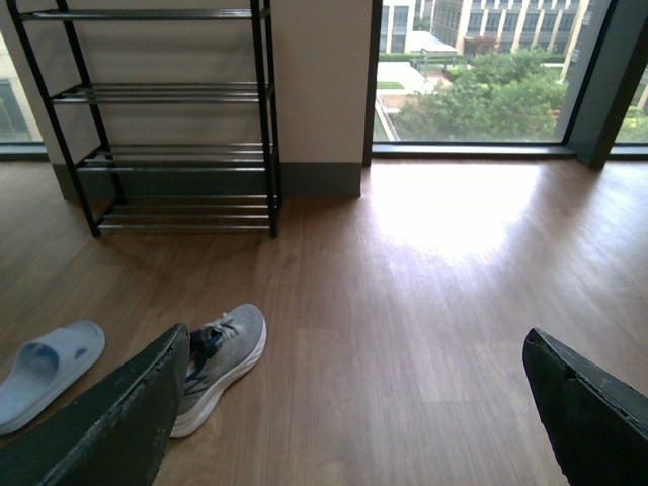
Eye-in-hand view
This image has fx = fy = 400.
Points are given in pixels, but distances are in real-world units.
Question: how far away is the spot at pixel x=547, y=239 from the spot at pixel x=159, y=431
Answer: 119.5 centimeters

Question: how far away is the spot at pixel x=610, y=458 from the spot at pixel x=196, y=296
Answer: 86.4 centimeters

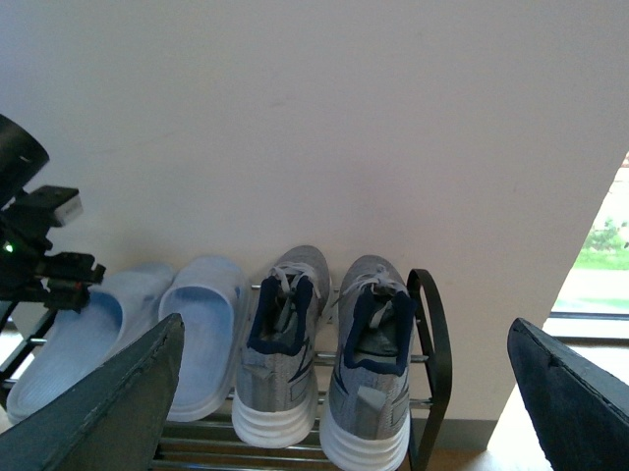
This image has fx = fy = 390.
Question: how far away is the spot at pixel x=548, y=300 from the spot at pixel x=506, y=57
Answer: 36.7 centimeters

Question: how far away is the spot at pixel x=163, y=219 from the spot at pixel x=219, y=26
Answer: 26.0 centimeters

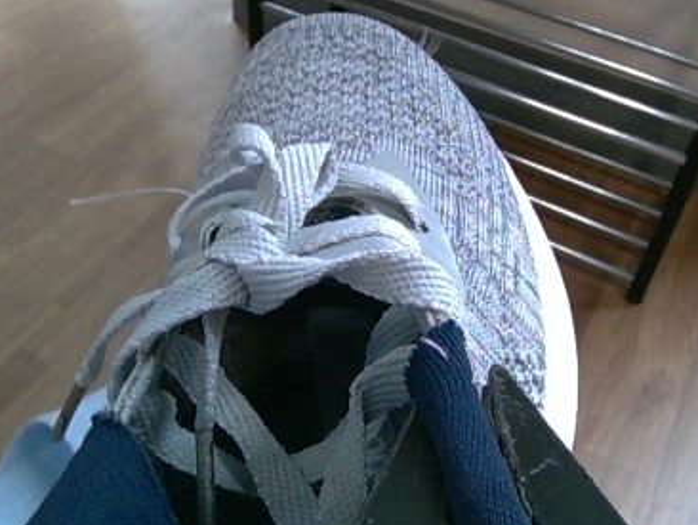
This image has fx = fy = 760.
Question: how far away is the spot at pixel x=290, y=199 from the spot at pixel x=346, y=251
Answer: 1.7 centimeters

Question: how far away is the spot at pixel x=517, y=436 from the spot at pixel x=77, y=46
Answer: 118.3 centimeters

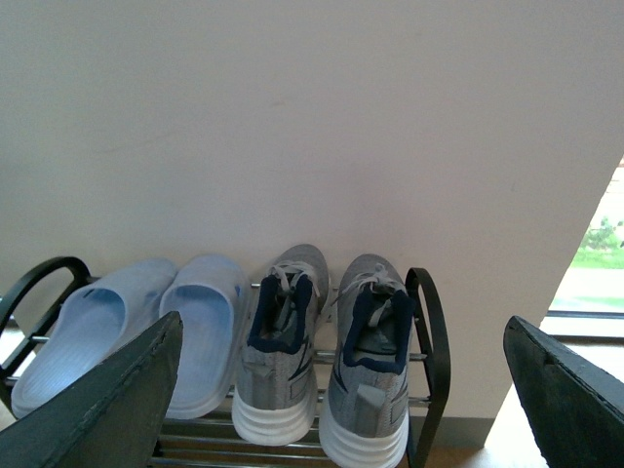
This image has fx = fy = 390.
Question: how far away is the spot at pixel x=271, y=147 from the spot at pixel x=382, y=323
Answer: 25.4 centimeters

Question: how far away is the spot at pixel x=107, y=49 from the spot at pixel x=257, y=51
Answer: 16.8 centimeters

